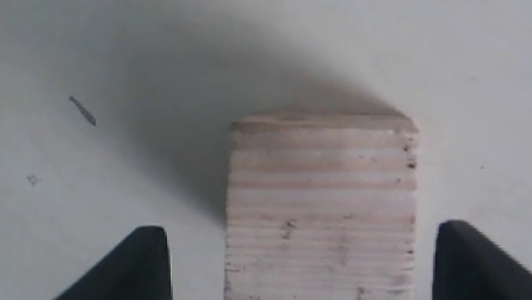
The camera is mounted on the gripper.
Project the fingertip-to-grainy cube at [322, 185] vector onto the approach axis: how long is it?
1.4 in
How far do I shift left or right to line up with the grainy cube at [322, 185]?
0.2 in right
